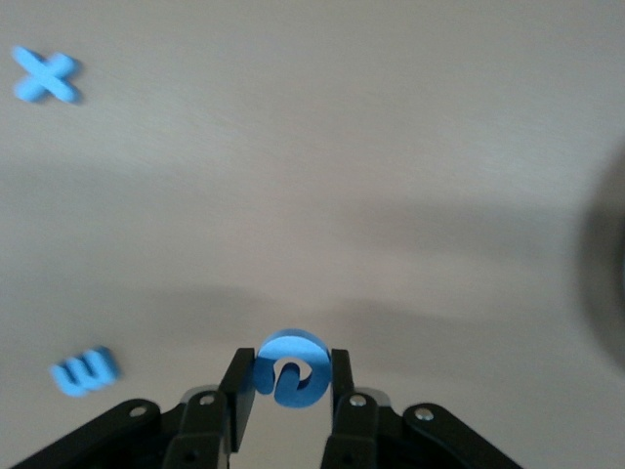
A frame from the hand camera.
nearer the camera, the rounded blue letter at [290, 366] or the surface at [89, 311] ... rounded blue letter at [290, 366]
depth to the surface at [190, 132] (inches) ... 8.8
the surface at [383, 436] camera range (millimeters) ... 107
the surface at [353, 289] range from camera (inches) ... 9.3
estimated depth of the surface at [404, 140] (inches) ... 8.7
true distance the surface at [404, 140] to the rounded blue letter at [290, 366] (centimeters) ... 14.2
